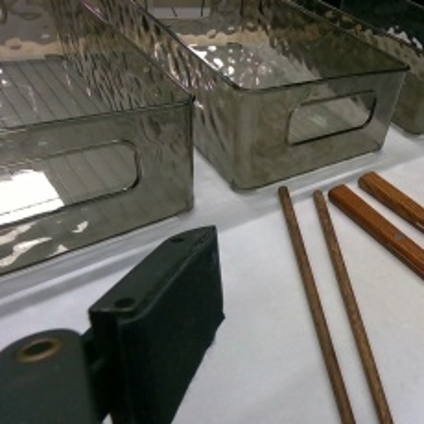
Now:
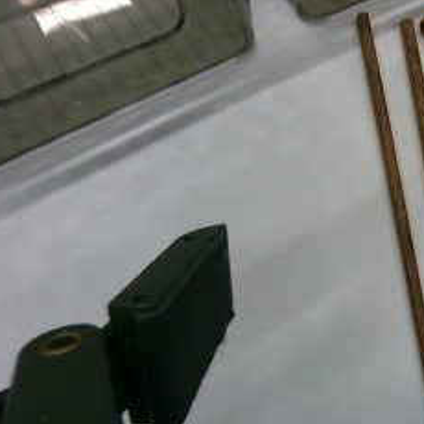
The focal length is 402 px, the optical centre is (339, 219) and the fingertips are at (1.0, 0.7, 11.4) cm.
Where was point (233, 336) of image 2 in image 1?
out of view
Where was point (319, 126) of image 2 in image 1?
[248, 266]
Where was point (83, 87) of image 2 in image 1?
[28, 234]
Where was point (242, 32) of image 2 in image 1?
[183, 198]
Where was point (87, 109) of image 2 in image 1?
[29, 253]
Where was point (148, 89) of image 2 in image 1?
[93, 238]
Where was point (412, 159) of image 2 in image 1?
[329, 289]
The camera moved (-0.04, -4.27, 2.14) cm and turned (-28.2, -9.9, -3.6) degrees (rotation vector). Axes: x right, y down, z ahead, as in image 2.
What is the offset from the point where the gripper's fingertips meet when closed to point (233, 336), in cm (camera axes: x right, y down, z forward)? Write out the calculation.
In image 1: out of view, so can't triangulate
Depth ≈ 16.1 cm
Right of the camera = (x - centre x) * depth / focal length = (233 - 339) * 16.1 / 402 = -4.2 cm
Down from the camera = (y - centre y) * depth / focal length = (336 - 219) * 16.1 / 402 = 4.7 cm
Offset = (right, down, depth) - fingertips = (-4.2, 4.7, 16.1) - (1.0, 0.7, 11.4) = (-5.2, 4.0, 4.7) cm
If I closed now, would that point be between the fingertips? no
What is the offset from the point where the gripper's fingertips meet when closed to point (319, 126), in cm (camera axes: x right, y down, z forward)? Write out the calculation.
In image 1: (248, 266)
Lens distortion: small
With the camera's turn undone = (248, 266) rotated by (28.2, 9.9, 3.6) degrees = (320, 57)
Disparity in y = 57 - 126 = -69 px
Pixels from centre = 57 - 219 = -162 px
Depth = (focal length * move down - pixels from centre * move ahead) / disparity = (402 * (-4.27) - (-162) * 2.14) / (-69) = (-1716.54 - (-346.68)) / (-69) = -1369.86 / (-69) = 19.9 cm
Right of the camera = (x - centre x) * depth / focal length = (319 - 339) * 19.9 / 402 = -1.0 cm
Down from the camera = (y - centre y) * depth / focal length = (126 - 219) * 19.9 / 402 = -4.6 cm
Offset = (right, down, depth) - fingertips = (-1.0, -4.6, 19.9) - (1.0, 0.7, 11.4) = (-2.0, -5.3, 8.5) cm
If I closed now, would that point be between the fingertips? no
